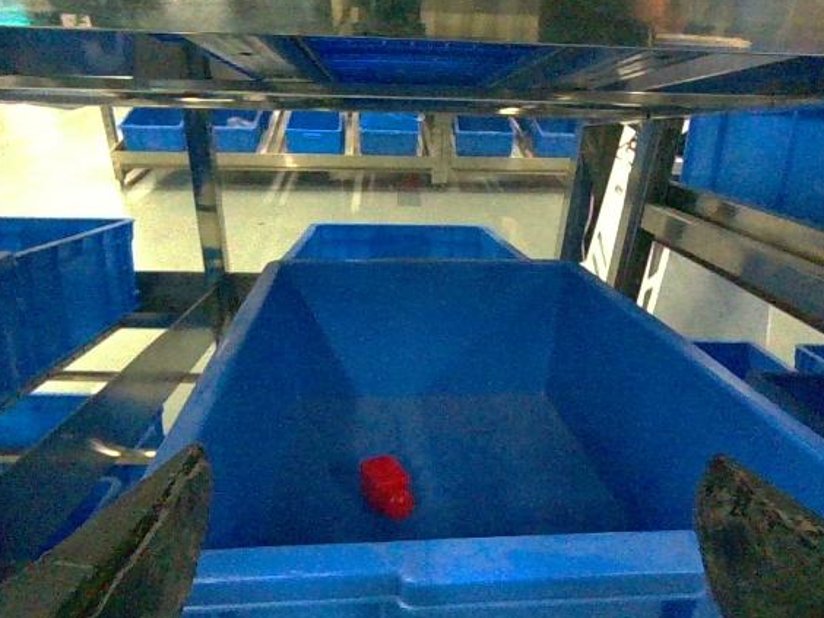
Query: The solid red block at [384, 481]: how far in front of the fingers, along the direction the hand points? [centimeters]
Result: ~29.3 cm
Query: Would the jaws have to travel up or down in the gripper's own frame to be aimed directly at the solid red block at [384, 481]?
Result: down
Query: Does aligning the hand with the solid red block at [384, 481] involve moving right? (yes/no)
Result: no
